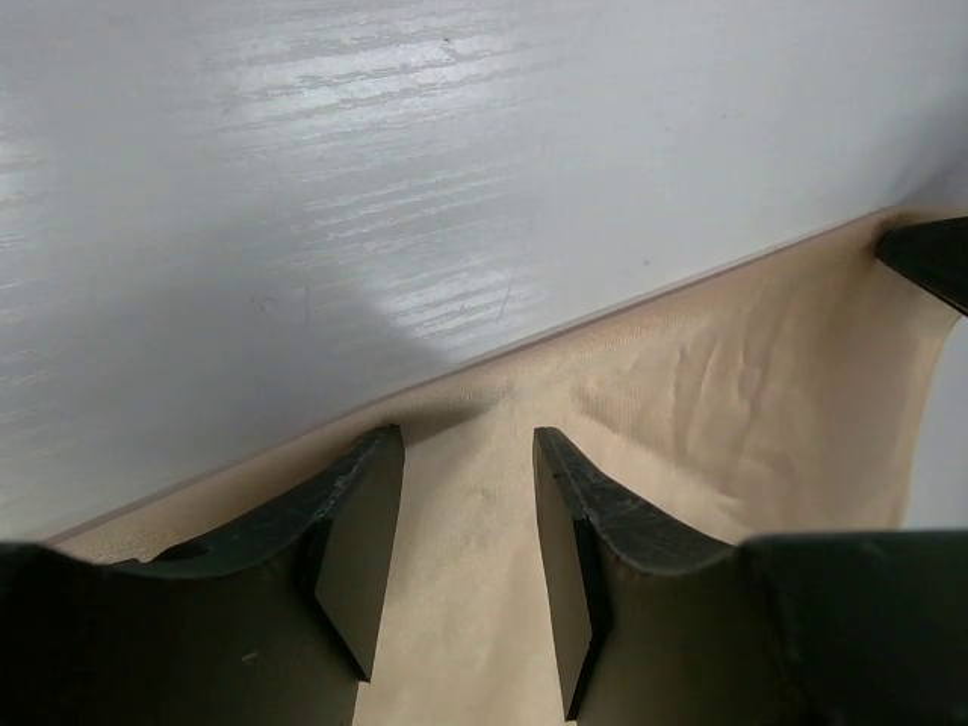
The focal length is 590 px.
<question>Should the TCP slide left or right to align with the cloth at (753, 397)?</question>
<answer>right</answer>
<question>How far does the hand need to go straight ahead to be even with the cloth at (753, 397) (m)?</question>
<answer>0.053</answer>
